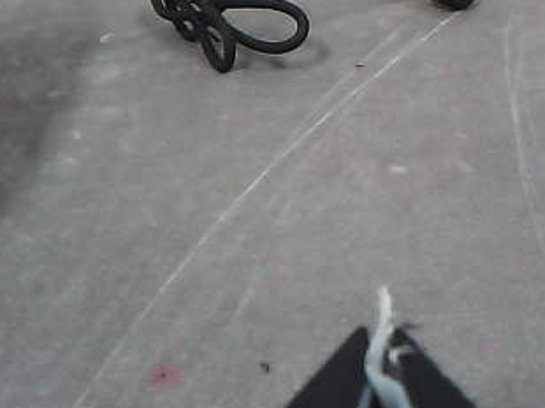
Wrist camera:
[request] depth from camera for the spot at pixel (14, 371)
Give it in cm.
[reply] 30.4 cm
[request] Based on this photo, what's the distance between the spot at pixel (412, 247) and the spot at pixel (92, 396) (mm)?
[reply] 135 mm
